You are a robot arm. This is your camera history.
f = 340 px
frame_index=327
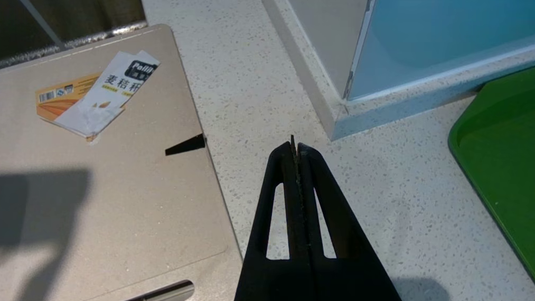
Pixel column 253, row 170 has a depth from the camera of 37.1 cm.
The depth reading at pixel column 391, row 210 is 34.5 cm.
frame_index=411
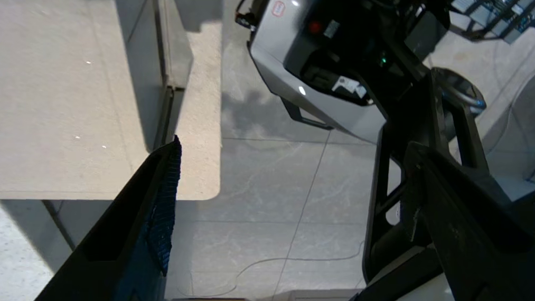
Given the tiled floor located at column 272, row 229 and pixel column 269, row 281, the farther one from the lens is pixel column 269, row 281.
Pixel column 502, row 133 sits 132.6 cm from the camera.
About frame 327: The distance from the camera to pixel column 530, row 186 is 34.9 cm.
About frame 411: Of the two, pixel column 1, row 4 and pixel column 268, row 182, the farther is pixel column 268, row 182.
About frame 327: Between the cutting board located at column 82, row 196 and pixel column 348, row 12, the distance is 32.0 cm.
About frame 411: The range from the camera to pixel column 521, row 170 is 147.3 cm.
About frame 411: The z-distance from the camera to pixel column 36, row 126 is 21.7 cm.
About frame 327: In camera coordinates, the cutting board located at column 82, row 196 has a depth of 36.2 cm.
